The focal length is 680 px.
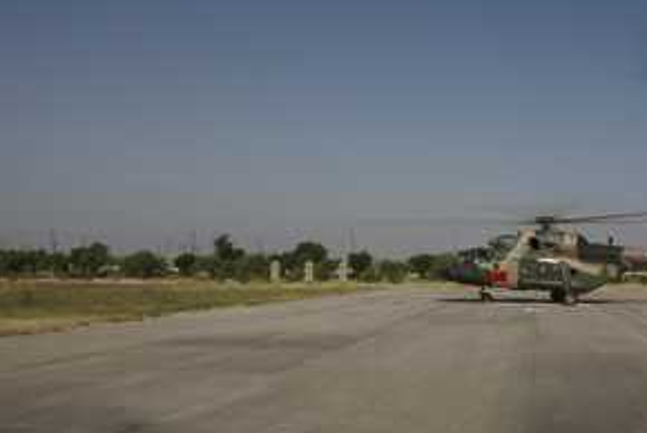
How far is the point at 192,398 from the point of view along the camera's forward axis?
11.9 m

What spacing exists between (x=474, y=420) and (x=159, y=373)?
7415 millimetres

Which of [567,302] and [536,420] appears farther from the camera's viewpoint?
[567,302]

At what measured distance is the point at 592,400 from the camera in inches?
413

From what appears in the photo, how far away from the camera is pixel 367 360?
51.8 ft

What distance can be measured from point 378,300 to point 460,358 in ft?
96.7

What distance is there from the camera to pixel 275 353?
17506mm

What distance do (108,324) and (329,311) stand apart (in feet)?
34.8

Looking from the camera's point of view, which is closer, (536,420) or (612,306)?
(536,420)

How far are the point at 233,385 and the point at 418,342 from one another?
294 inches

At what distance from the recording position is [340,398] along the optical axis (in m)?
11.4

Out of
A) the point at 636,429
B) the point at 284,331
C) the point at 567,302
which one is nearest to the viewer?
the point at 636,429

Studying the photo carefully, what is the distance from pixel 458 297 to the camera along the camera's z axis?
4713 centimetres

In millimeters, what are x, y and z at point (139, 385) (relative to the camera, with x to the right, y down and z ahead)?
(-3202, 3143, 13297)

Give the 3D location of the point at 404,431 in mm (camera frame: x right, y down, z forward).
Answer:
(1111, 2929, 8952)

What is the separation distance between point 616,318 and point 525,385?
697 inches

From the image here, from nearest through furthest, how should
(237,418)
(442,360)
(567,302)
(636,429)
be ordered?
(636,429) < (237,418) < (442,360) < (567,302)

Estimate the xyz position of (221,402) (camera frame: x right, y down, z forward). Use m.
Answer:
(-1.54, 3.06, 11.42)

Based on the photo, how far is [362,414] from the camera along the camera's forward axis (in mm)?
10152

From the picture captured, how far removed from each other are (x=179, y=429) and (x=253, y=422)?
95 cm

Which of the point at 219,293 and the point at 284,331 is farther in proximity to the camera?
the point at 219,293

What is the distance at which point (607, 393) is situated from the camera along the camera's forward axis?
11.0m

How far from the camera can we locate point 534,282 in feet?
110
